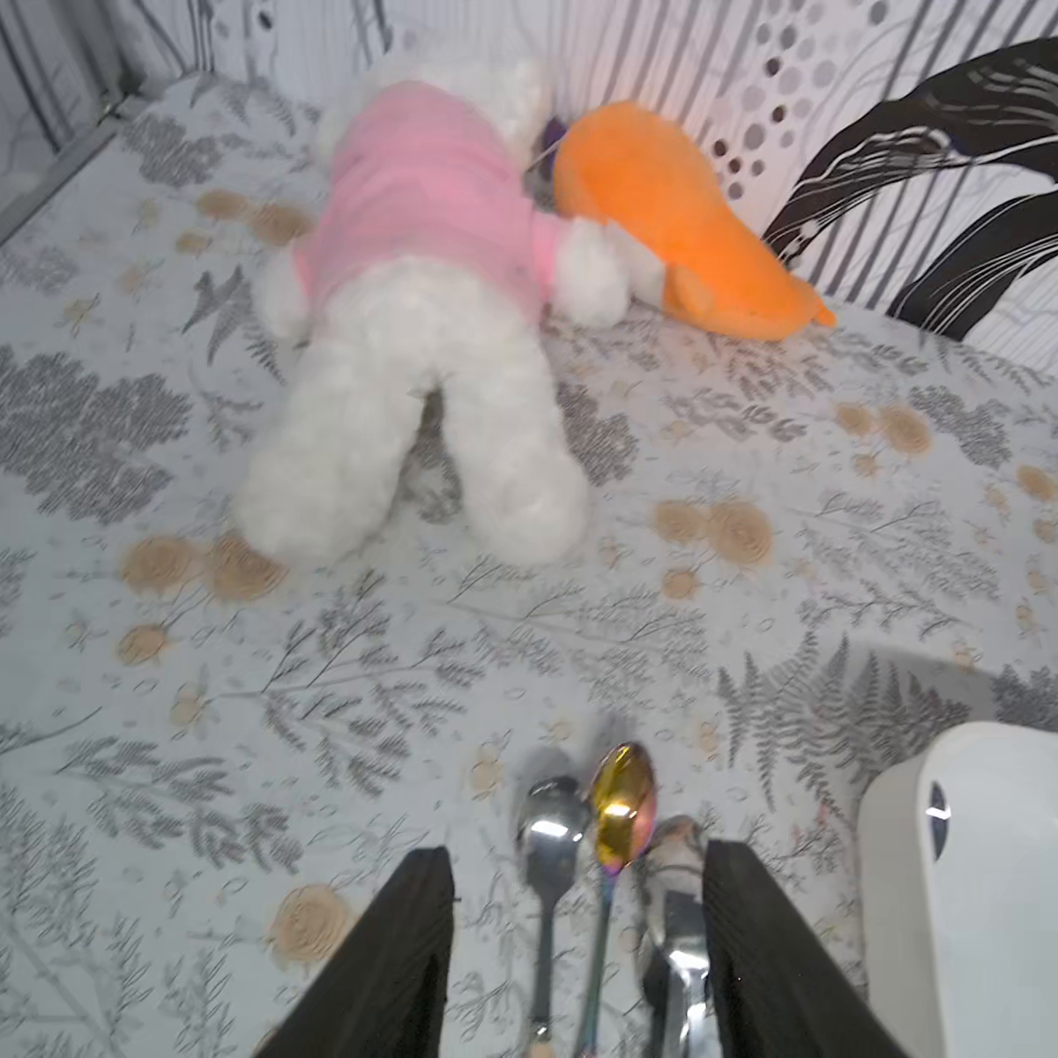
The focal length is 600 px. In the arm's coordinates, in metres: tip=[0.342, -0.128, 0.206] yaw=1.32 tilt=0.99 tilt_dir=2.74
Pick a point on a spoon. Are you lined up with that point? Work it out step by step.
Spoon: at (556, 813)
Going straight down, the gripper lands at: (475, 876)
Gap right in the image ≈ 0.034 m
Gap up in the image ≈ 0.024 m
Image right, in the arm's axes = (cos(yaw), sin(yaw)) = (cos(1.32), sin(1.32)) = (0.248, 0.969)
Image up, in the arm's axes = (-sin(yaw), cos(yaw)) = (-0.969, 0.248)
Move = gap right × image right + gap up × image up = 0.034 × (0.248, 0.969) + 0.024 × (-0.969, 0.248) = (-0.015, 0.039) m
Target = tip + move = (0.342, -0.128) + (-0.015, 0.039) = (0.327, -0.089) m
Length of the move = √((-0.015)² + 0.039²) = 0.042 m
Lined up (within 0.02 m)? 0.042 ≥ 0.02, so no
